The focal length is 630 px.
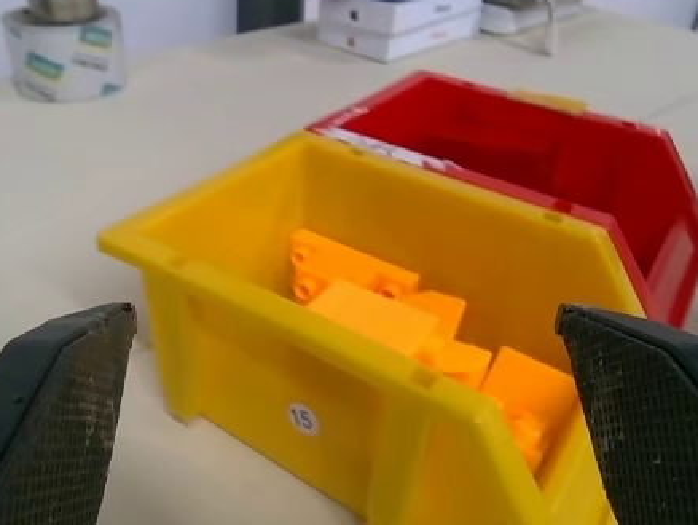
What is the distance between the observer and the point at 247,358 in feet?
0.65

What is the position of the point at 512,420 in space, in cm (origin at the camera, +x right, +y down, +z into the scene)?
(5.5, 5.4, 22.0)

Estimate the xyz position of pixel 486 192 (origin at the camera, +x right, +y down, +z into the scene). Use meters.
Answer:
(0.052, -0.027, 0.246)

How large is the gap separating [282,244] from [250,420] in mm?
88

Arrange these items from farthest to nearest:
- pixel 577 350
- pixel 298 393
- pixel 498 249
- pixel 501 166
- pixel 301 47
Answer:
pixel 301 47, pixel 501 166, pixel 498 249, pixel 298 393, pixel 577 350

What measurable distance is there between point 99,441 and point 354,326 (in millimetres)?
111

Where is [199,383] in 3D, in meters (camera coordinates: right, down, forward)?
(-0.054, 0.044, 0.224)

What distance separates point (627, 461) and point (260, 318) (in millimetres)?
109

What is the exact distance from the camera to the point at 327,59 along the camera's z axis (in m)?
0.63

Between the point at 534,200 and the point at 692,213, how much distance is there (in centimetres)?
11.7

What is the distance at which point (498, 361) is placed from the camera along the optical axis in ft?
0.77

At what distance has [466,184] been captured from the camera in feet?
0.82

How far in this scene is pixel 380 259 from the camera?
27.7cm

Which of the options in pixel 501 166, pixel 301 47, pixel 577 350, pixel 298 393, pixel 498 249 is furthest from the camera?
pixel 301 47

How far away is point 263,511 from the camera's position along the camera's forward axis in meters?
0.20

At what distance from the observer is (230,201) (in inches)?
9.53

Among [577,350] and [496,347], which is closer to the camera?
[577,350]

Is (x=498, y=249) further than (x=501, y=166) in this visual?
No

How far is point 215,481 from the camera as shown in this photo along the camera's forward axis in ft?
0.70

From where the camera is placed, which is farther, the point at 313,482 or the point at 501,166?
the point at 501,166

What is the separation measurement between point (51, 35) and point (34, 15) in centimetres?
2.8

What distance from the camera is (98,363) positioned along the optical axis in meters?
0.08

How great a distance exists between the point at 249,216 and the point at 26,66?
0.34 meters
